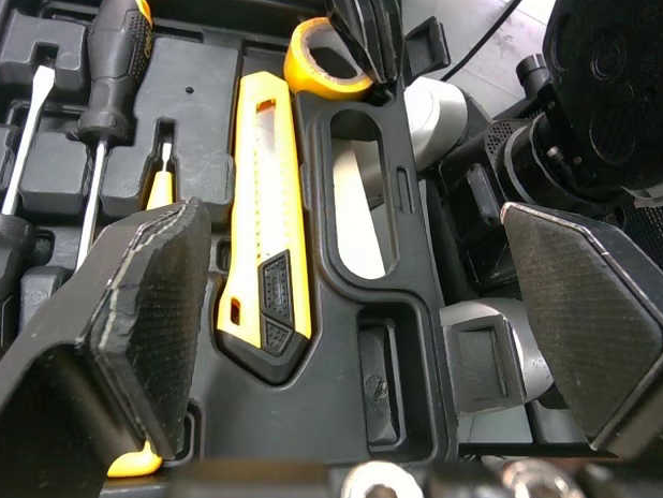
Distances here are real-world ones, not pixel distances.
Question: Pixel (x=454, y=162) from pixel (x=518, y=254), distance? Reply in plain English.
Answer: I get 29 cm.

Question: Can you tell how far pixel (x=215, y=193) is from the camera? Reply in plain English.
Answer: 17 cm or so.

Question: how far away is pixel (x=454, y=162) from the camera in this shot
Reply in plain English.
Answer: 37 cm or so.

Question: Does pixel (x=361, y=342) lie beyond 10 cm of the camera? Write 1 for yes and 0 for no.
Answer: 1

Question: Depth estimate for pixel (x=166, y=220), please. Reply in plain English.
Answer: Around 8 cm.

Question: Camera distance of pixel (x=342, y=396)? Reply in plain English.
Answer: Looks like 15 cm.

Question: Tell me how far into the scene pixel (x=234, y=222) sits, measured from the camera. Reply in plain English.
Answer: That's 17 cm.

